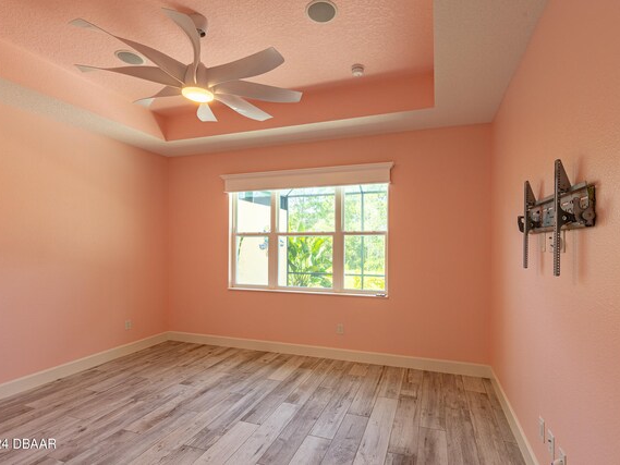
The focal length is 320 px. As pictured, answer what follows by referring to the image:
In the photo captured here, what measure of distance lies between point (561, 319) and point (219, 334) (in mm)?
3924

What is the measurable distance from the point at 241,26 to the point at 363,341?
3.27 meters

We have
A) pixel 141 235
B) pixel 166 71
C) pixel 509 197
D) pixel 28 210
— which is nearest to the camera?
pixel 166 71

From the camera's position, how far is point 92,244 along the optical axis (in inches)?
146

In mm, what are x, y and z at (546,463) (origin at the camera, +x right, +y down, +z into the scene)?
(1241, 1212, 1650)

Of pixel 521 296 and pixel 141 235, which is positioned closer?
pixel 521 296

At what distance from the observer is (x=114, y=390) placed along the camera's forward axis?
3055mm

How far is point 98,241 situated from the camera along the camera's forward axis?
3.79m

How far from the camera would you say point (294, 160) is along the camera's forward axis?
405 centimetres

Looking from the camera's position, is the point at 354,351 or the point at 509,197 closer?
the point at 509,197

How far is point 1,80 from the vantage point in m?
2.52

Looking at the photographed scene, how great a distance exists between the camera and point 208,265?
14.8 feet

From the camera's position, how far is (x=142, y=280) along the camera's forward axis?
4338 millimetres

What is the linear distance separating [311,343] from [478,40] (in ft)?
11.1

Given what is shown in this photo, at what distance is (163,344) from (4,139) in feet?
9.57

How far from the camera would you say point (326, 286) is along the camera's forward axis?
4.00m

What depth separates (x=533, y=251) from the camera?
1.95 m

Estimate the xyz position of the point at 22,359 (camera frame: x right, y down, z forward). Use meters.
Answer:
(-2.68, 1.19, 3.05)

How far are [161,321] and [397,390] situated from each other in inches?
132

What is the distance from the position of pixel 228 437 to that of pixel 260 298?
2.00 metres

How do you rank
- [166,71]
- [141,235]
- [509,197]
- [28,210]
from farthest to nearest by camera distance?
[141,235]
[28,210]
[509,197]
[166,71]

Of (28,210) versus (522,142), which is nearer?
(522,142)

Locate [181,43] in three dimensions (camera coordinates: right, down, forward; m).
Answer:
(-0.99, -1.46, 2.49)
